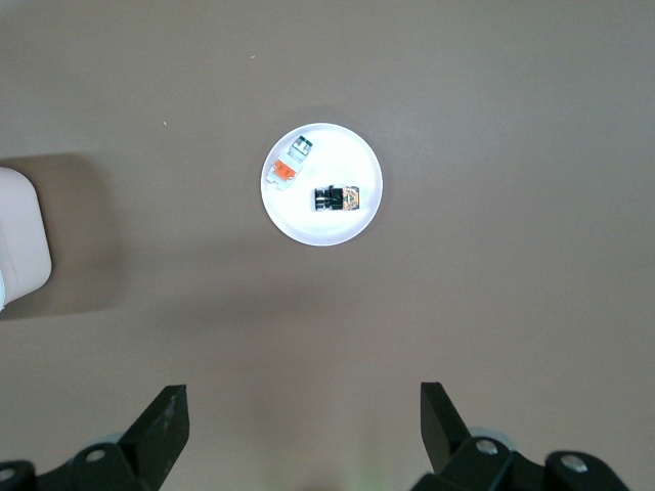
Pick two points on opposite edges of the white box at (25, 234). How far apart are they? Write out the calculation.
True size ≈ 17.5 cm
Opposite edges: (25, 178), (25, 294)
Apparent size = 294 − 178 = 116 px
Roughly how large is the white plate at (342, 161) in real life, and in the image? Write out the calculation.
True size ≈ 18.5 cm
Opposite edges: (321, 123), (321, 246)
Apparent size = 246 − 123 = 123 px
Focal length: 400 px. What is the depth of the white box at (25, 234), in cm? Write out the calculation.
Depth = focal length × true size / apparent size = 400 × 17.5 / 116 = 60.3 cm
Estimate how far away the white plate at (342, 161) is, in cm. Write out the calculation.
Depth = focal length × true size / apparent size = 400 × 18.5 / 123 = 60.2 cm
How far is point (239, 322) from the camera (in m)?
0.653
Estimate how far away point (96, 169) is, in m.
0.617
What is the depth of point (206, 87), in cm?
59.5
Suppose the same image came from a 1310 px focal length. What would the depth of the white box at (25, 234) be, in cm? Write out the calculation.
Depth = focal length × true size / apparent size = 1310 × 17.5 / 116 = 197.6 cm
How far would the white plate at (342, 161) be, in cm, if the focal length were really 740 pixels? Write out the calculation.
Depth = focal length × true size / apparent size = 740 × 18.5 / 123 = 111.3 cm
